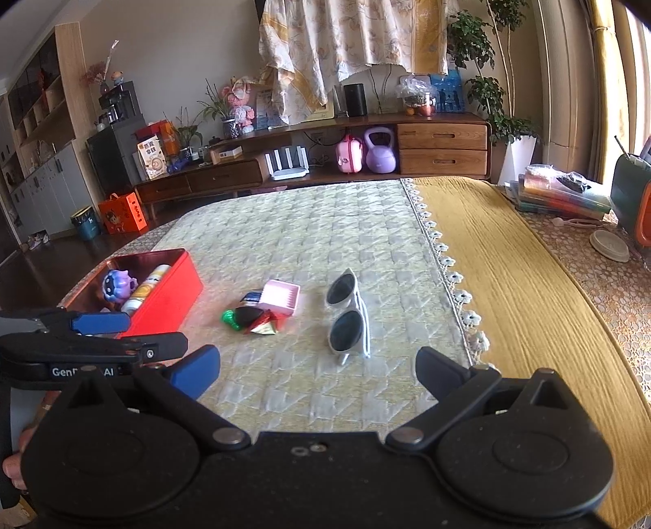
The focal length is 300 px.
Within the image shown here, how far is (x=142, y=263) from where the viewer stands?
1.350ft

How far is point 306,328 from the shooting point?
313 millimetres

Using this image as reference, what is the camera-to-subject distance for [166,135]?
1986 millimetres

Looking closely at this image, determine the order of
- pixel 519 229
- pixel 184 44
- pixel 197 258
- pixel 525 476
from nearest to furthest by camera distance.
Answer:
pixel 525 476
pixel 519 229
pixel 197 258
pixel 184 44

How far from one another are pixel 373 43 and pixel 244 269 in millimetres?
1637

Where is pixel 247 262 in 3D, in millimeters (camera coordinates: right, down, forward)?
(-106, -22, 443)

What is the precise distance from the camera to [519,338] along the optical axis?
0.804ft

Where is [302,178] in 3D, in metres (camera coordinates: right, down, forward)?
(-0.102, -0.607, 1.798)

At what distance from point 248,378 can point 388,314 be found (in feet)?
0.510

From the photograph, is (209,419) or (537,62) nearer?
(209,419)

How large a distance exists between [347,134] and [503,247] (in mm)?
1487

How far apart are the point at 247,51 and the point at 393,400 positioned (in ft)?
7.026

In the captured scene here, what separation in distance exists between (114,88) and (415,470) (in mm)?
2916

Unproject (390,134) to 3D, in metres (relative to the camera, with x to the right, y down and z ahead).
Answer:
(0.388, -0.780, 1.493)

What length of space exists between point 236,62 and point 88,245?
2.031 metres

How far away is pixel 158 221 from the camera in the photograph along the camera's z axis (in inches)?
84.11

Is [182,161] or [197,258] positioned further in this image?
[182,161]

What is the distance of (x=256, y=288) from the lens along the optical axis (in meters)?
0.386

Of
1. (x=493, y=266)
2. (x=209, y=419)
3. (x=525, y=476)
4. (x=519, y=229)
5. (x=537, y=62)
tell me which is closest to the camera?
(x=525, y=476)

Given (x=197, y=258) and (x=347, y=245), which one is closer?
(x=347, y=245)

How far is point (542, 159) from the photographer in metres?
1.313

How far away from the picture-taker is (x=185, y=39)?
5.030 ft

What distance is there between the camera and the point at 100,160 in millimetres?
1944
